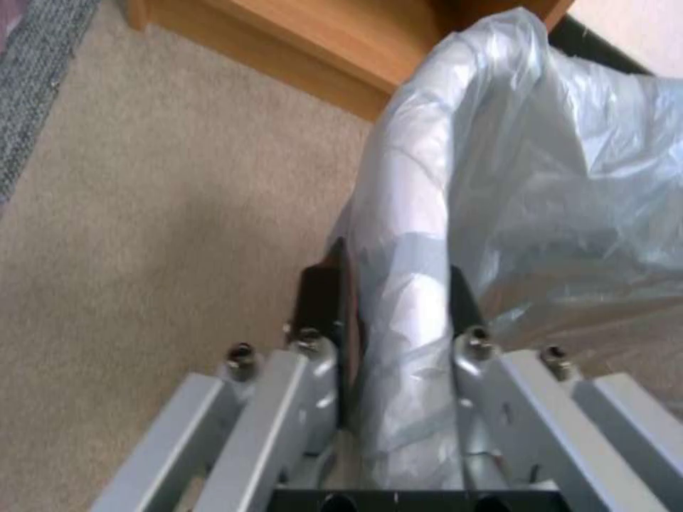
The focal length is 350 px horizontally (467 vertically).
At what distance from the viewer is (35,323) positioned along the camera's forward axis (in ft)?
0.814

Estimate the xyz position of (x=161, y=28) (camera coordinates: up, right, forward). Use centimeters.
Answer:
(18.0, -19.0, 36.1)

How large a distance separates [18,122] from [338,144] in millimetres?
291

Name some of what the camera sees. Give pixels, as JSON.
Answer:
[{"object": "garbage bag", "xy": [413, 235]}]

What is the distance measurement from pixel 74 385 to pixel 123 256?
80 millimetres

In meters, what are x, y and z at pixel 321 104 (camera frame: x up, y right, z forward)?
(0.134, -0.025, 0.410)

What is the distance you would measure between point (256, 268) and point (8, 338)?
179mm

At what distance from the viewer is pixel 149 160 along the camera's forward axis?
1.034ft

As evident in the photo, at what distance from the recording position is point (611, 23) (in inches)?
27.39

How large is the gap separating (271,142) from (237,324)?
0.153 meters

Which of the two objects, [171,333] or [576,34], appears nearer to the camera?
[171,333]

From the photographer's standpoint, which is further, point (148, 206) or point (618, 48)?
point (618, 48)

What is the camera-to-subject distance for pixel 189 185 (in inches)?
12.68

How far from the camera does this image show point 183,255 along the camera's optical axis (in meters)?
0.301

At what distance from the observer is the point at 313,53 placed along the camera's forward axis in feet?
1.196

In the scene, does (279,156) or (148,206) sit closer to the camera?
(148,206)

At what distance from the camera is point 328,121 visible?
40.8 cm

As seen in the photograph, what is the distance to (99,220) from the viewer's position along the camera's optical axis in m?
0.284
